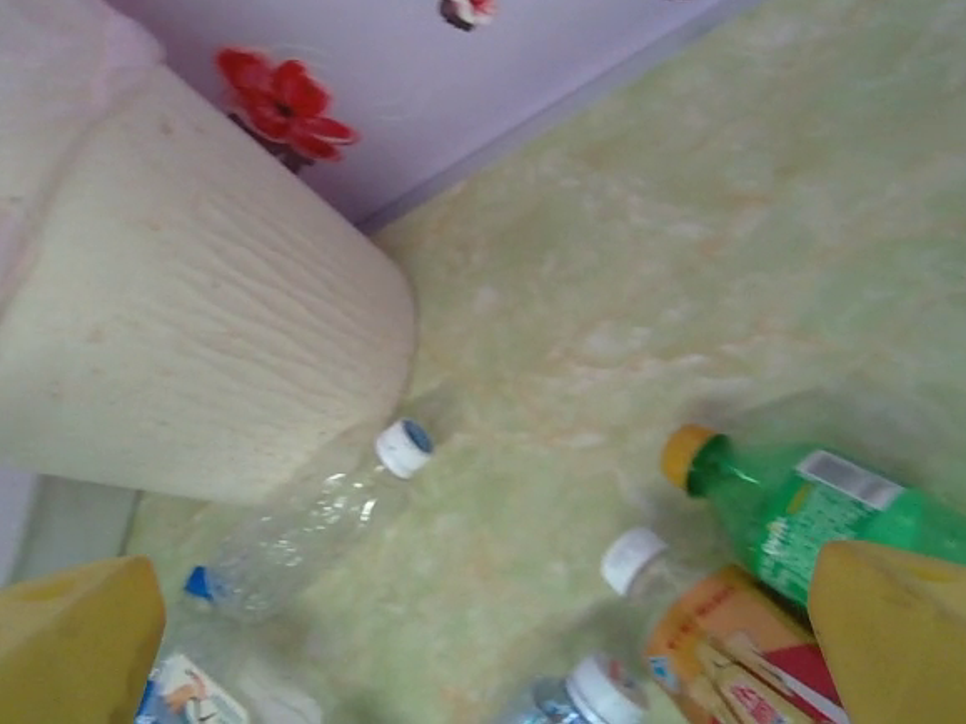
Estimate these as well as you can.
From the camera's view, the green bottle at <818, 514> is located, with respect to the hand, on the right.
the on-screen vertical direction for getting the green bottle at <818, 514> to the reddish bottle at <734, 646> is down
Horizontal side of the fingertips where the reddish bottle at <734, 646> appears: right
